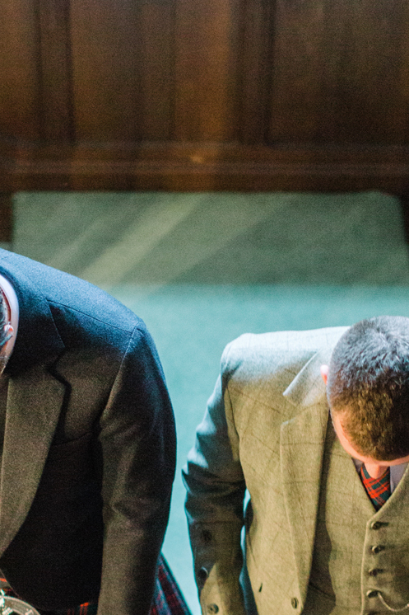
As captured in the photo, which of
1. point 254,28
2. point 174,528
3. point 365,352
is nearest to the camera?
point 365,352

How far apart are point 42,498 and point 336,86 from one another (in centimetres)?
248

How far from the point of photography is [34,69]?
4215 millimetres

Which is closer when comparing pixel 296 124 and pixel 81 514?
pixel 81 514

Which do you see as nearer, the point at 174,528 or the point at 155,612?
the point at 155,612

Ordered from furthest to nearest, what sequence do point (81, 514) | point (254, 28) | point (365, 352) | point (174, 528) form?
point (254, 28) > point (174, 528) > point (81, 514) > point (365, 352)

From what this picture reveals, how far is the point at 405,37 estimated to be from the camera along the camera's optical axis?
4.17 metres

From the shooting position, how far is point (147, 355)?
6.68 feet

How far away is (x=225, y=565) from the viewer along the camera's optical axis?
2.23m

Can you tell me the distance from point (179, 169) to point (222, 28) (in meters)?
0.47

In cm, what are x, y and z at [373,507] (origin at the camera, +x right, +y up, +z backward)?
(26, -31, -211)

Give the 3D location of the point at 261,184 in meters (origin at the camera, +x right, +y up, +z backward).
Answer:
(0.18, 0.39, -4.44)

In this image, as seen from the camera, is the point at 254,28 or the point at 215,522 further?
the point at 254,28

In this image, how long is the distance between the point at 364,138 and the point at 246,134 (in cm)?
38

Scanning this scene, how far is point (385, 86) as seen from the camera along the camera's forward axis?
427 centimetres

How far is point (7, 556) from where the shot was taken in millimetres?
2118

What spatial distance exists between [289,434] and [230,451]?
0.17 m

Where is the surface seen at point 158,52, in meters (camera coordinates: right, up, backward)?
(-0.14, 0.75, -4.20)

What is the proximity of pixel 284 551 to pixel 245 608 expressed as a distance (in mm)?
201

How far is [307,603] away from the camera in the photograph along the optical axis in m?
2.27

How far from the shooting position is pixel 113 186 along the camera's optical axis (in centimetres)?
441

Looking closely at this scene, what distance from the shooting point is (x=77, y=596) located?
2244 millimetres

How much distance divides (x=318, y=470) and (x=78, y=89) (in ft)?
8.05
